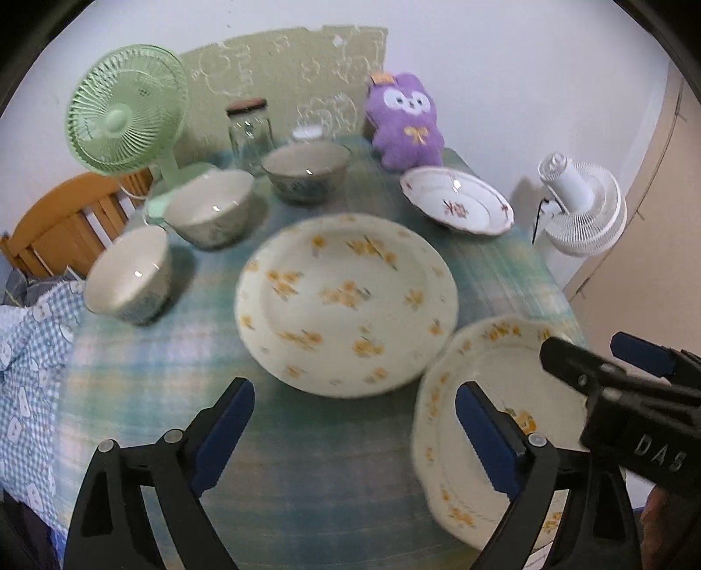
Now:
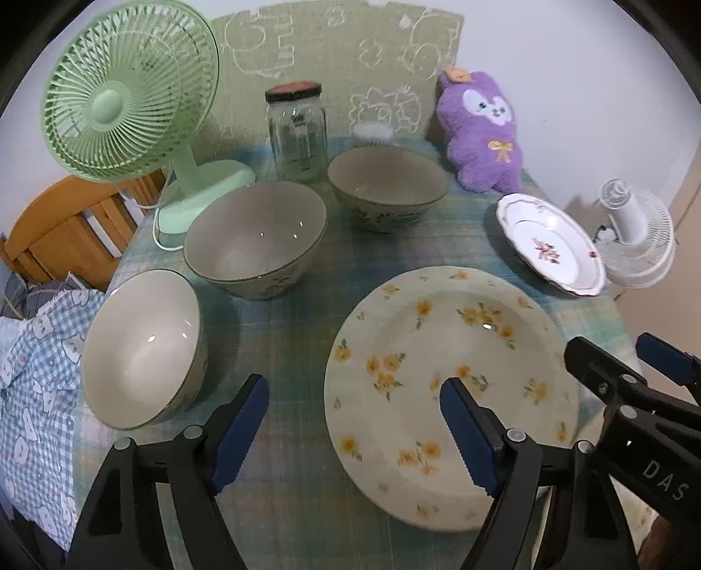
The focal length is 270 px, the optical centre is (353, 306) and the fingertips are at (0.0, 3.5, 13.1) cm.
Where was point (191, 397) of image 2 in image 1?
[155, 298]
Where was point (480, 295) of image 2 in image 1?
[365, 230]
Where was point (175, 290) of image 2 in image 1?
[155, 237]
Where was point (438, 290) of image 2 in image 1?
[330, 229]
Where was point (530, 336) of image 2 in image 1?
[409, 258]
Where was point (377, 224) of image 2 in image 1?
[294, 192]
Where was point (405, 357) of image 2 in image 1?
[303, 275]
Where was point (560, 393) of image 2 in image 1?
[435, 297]
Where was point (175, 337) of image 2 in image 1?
[150, 268]
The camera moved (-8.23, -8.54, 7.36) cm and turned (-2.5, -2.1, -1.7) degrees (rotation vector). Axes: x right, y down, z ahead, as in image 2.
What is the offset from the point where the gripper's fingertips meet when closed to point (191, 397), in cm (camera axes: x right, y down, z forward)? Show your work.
Match in image 1: (155, 298)
Lens distortion: too large to triangulate
Depth ≈ 15.4 cm
Right of the camera ≈ -11.2 cm
Down from the camera ≈ 6.3 cm
From the fingertips = (right, down, depth) − fingertips = (-11.2, 6.3, 15.4) − (0.0, 3.5, 13.1) = (-11.2, 2.8, 2.3) cm
If I closed now, would that point be between the fingertips? no
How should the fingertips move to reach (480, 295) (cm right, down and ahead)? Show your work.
Match in image 1: (365, 230)
Lens distortion: too large to triangulate
Depth ≈ 21.2 cm
Right of the camera ≈ 10.9 cm
Down from the camera ≈ -0.9 cm
From the fingertips = (right, down, depth) − fingertips = (10.9, -0.9, 21.2) − (0.0, 3.5, 13.1) = (10.9, -4.4, 8.1) cm
If I closed now, would that point be between the fingertips? no
